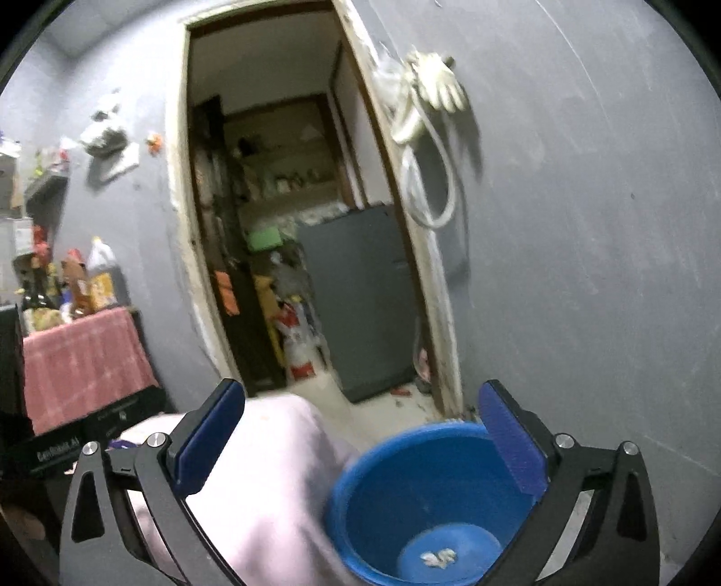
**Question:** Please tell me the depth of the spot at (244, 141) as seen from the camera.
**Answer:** The camera is 181.1 centimetres from the spot at (244, 141).

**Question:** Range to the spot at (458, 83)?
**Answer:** Roughly 54.5 centimetres from the viewpoint.

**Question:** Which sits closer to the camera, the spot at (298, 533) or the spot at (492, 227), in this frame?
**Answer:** Closer: the spot at (298, 533)

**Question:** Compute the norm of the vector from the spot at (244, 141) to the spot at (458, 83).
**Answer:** About 185.7 centimetres.

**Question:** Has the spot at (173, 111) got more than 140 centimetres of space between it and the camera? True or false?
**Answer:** False

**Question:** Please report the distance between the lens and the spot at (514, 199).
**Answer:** I'd estimate 55.1 centimetres.

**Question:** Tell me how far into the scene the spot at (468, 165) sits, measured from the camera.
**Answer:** About 67.3 centimetres.

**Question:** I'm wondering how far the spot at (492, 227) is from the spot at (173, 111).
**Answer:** ~109.4 centimetres

